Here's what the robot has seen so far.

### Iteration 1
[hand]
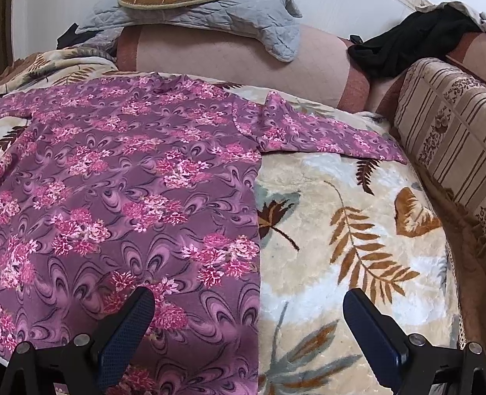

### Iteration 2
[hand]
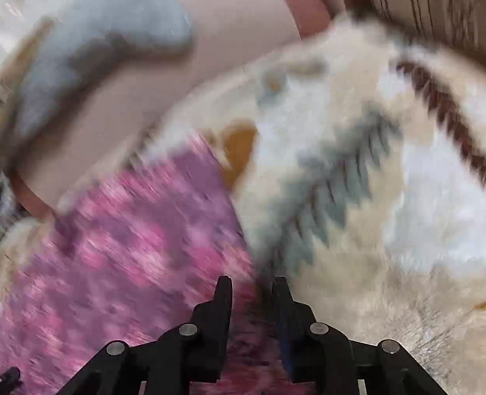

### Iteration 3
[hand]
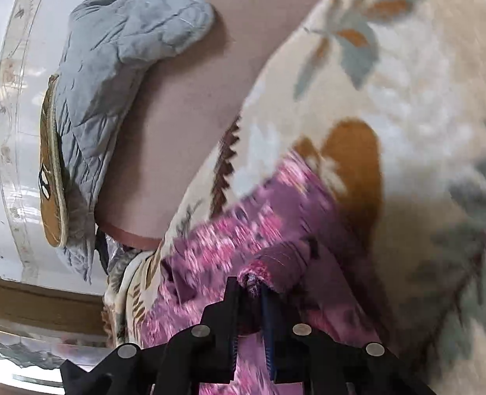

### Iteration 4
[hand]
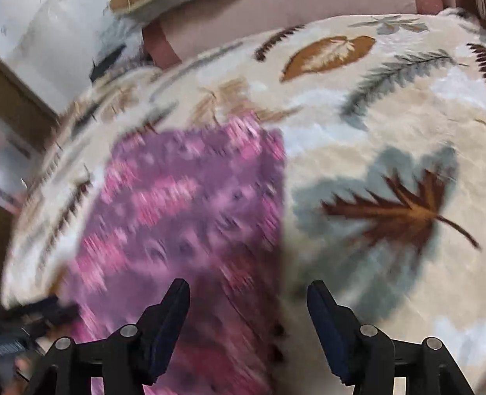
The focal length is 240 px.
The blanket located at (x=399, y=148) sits 0.172 metres from the camera.
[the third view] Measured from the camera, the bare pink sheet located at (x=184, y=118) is 0.316 metres away.
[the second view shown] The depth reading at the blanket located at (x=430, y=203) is 0.108 metres.
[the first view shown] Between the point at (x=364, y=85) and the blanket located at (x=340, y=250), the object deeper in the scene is the point at (x=364, y=85).
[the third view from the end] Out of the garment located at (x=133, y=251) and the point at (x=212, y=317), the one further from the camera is the garment located at (x=133, y=251).
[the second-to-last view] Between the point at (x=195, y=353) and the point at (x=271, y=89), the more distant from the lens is the point at (x=271, y=89).
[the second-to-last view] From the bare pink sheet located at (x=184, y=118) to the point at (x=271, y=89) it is 0.136 metres.
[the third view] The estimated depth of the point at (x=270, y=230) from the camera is 0.169 metres.
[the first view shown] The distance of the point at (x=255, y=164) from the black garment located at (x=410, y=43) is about 0.628 metres.
